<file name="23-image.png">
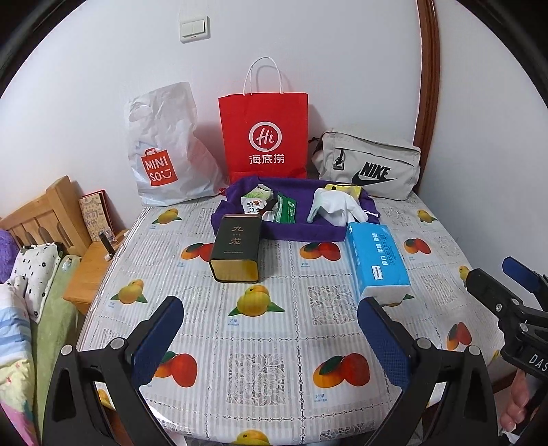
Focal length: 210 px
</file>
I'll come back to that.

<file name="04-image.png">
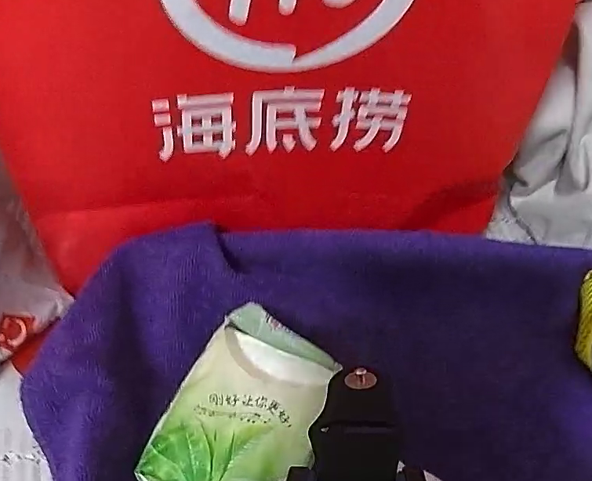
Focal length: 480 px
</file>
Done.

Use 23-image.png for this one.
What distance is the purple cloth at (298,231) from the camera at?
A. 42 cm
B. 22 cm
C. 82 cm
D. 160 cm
A
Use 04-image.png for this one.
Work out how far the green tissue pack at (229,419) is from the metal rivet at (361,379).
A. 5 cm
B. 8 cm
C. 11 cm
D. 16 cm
A
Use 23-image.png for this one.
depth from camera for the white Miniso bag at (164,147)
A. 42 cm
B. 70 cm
A
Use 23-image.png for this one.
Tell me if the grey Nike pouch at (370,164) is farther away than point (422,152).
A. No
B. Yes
A
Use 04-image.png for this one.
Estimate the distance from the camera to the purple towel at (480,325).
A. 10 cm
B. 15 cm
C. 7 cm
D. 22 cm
D
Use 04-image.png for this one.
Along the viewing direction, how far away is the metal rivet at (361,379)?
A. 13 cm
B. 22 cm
A
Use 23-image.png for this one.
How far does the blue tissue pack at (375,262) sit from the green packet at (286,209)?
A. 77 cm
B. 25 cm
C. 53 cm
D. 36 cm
B
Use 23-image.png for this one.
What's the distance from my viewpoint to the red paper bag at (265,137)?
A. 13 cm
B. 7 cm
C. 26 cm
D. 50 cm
D
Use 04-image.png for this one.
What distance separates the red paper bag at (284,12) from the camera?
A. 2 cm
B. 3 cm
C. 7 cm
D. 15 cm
D
